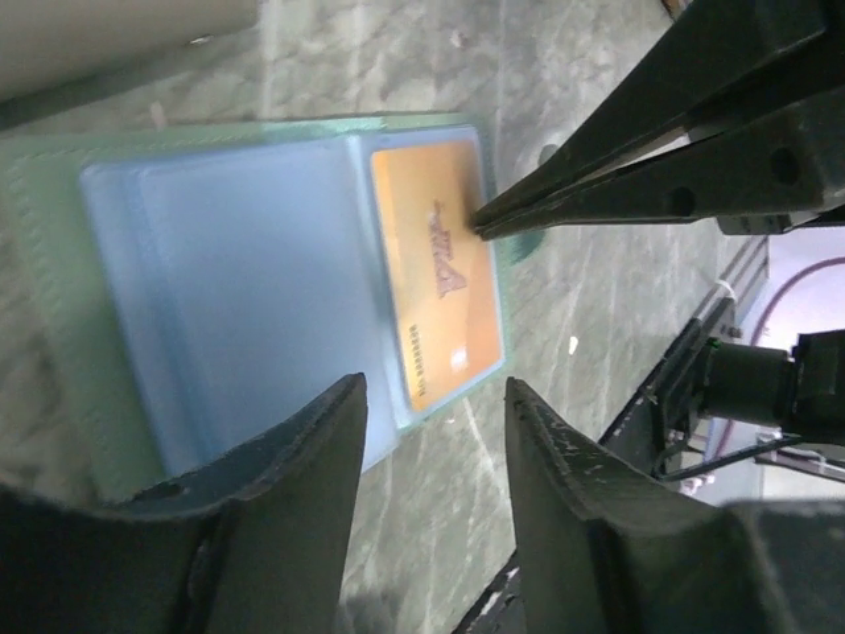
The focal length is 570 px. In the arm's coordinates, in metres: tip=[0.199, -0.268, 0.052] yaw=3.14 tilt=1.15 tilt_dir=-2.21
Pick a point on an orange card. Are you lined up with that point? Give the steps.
Orange card: pixel (425, 177)
Going straight down, the gripper lands at: (331, 371)
Error right in the picture ≈ 0.032 m
Error up in the picture ≈ 0.061 m
Picture right, in the arm's axes = (cos(yaw), sin(yaw)) = (cos(3.14), sin(3.14)) = (-1.000, 0.002)
Picture up, in the arm's axes = (-sin(yaw), cos(yaw)) = (-0.002, -1.000)
Move = error right × picture right + error up × picture up = 0.032 × (-1.000, 0.002) + 0.061 × (-0.002, -1.000) = (-0.032, -0.061) m
Goal = tip + move = (0.199, -0.268) + (-0.032, -0.061) = (0.167, -0.329) m
Length of the move = √((-0.032)² + (-0.061)²) = 0.069 m
Lined up (within 0.02 m)? 0.069 ≥ 0.02, so no
